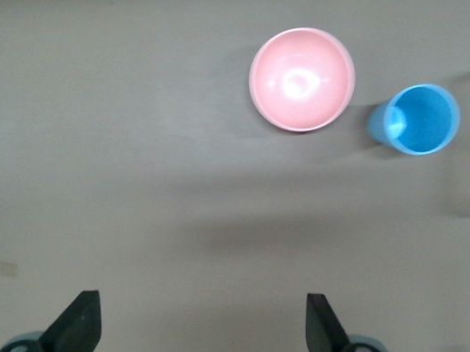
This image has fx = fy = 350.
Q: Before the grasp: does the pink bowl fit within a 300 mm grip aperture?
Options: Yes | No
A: Yes
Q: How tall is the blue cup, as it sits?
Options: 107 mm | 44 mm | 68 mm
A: 107 mm
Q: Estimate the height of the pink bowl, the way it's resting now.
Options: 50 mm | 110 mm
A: 50 mm
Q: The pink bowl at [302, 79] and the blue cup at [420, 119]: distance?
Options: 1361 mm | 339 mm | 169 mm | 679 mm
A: 169 mm
